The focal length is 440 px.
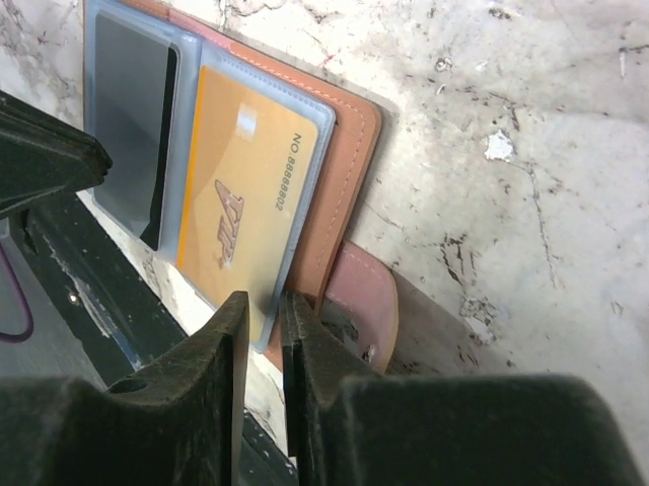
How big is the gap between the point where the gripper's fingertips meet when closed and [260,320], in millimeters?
13

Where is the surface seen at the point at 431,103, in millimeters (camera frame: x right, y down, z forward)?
(25, -33, 108)

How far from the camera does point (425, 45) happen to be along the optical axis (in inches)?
4.14

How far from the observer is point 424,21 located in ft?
0.341

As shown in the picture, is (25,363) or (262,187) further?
(25,363)

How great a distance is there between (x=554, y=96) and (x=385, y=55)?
0.133 ft

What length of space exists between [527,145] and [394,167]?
32mm

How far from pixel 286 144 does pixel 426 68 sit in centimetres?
4.4

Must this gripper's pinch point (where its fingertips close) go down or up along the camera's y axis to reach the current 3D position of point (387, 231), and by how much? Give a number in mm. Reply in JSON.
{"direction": "up", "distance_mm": 23}

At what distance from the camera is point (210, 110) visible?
149 millimetres

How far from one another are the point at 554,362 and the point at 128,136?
0.569 feet

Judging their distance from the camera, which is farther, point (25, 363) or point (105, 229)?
point (25, 363)

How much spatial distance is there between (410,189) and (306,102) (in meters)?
0.038

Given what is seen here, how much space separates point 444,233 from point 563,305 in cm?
3.1

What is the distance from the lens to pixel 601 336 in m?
0.098

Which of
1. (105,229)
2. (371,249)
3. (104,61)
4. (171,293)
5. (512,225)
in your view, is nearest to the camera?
(512,225)

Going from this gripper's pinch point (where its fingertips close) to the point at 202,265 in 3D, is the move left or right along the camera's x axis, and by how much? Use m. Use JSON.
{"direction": "left", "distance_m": 0.029}

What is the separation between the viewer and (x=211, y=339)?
9.6cm

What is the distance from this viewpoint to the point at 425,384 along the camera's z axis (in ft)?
0.113

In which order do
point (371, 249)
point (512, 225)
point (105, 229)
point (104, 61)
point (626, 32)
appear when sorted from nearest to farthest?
point (626, 32)
point (512, 225)
point (371, 249)
point (104, 61)
point (105, 229)

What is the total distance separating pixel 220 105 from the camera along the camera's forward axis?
0.145 meters

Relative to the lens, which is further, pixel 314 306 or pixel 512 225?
pixel 314 306

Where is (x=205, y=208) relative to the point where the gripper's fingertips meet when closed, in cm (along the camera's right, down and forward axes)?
(-2.5, -3.2, 1.5)

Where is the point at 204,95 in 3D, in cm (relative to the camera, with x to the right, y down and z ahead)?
(-4.2, -5.1, 14.9)

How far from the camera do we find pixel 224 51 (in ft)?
0.466

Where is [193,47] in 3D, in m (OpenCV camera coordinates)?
(-0.045, -0.067, 0.146)

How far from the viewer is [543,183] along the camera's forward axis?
3.83 inches
